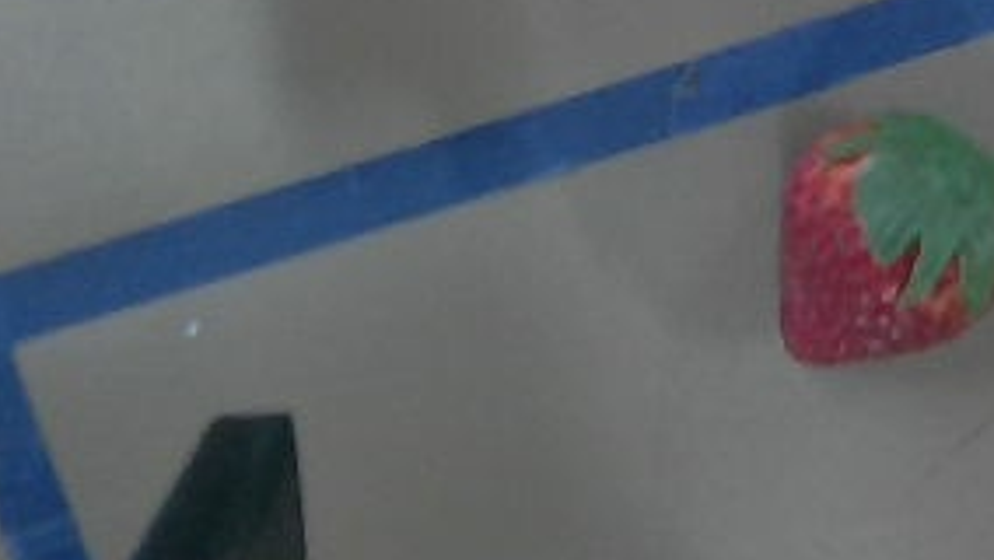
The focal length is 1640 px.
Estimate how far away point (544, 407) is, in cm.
22.7
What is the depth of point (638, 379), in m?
0.229
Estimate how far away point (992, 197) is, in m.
0.205
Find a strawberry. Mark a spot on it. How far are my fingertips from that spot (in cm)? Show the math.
Where the fingertips would meet: pixel (787, 453), depth ≈ 15.9 cm
Strawberry: pixel (904, 218), depth ≈ 20.0 cm
Ahead = object depth − fingertip depth = 20.0 − 15.9 = 4.1 cm
Right of the fingertips ≈ 1.7 cm
Down from the fingertips ≈ -1.9 cm
Total distance = √(ahead² + right² + down²) = √(4.1² + 1.7² + (-1.9)²) = 4.8 cm
